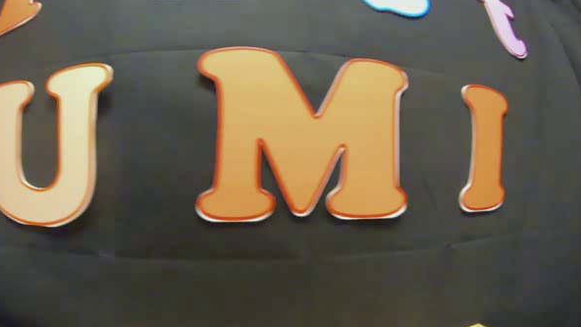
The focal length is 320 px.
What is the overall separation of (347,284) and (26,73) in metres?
0.80

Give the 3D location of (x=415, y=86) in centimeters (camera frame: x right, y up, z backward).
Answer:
(27.0, 18.6, -61.4)

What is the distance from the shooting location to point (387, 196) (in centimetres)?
57.4

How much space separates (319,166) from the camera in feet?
1.79

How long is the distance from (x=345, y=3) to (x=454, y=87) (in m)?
0.32

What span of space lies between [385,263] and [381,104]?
349 mm

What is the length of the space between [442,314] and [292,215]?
1.643 ft

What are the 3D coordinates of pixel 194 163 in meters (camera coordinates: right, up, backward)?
(-0.157, 0.002, -0.501)

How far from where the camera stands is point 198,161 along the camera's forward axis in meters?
0.50

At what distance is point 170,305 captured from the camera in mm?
470

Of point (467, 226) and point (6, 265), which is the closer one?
point (6, 265)

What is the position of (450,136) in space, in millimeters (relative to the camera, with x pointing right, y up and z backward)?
(360, 78, -634)

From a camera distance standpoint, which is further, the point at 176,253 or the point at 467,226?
the point at 467,226

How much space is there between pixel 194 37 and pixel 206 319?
0.59 m

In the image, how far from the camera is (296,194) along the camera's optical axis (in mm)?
531

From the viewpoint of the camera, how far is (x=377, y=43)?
1.964 ft

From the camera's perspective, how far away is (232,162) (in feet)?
1.67

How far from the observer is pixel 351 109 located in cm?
56.7

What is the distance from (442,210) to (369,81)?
0.34 meters

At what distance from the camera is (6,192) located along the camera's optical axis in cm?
40.0
